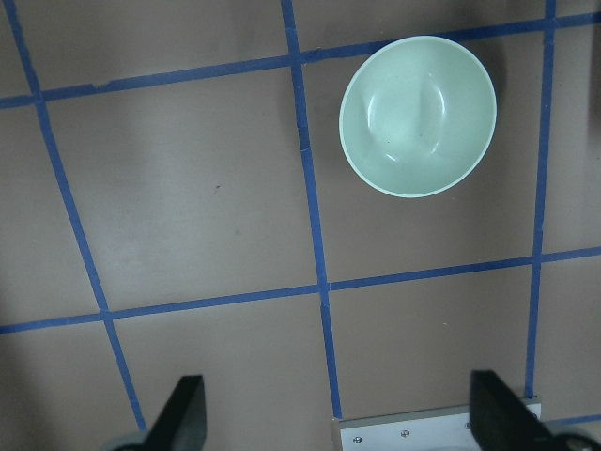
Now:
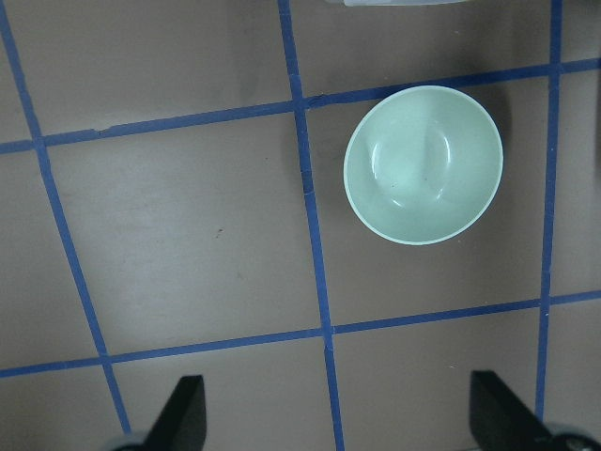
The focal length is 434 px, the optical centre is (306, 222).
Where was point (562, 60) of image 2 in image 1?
[557, 15]
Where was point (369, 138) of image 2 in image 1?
[364, 92]
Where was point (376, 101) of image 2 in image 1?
[371, 54]
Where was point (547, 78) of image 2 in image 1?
[541, 33]
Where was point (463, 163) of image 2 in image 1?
[457, 117]
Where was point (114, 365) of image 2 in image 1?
[115, 321]
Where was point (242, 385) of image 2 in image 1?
[241, 341]
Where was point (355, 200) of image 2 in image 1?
[351, 155]
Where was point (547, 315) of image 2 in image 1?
[538, 272]
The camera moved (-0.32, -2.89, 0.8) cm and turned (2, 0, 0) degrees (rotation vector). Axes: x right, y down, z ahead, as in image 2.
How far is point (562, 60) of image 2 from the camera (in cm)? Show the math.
Same point in image 1: (557, 15)
Lens distortion: small
Corrected for the turn = (557, 15) rotated by (-2, 0, 0) degrees = (553, 33)
Shift in y = 33 - 60 = -27 px
Pixels from centre = 33 - 222 = -189 px
Depth = (focal length × move down - pixels from centre × move ahead) / shift = (434 × (-2.89) - (-189) × 0.8) / (-27) = (-1254.26 - (-151.2)) / (-27) = -1103.06 / (-27) = 40.9 cm
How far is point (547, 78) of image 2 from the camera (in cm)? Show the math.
Same point in image 1: (541, 33)
Lens distortion: small
Corrected for the turn = (541, 33) rotated by (-2, 0, 0) degrees = (538, 51)
Shift in y = 51 - 78 = -27 px
Pixels from centre = 51 - 222 = -171 px
Depth = (focal length × move down - pixels from centre × move ahead) / shift = (434 × (-2.89) - (-171) × 0.8) / (-27) = (-1254.26 - (-136.8)) / (-27) = -1117.46 / (-27) = 41.4 cm
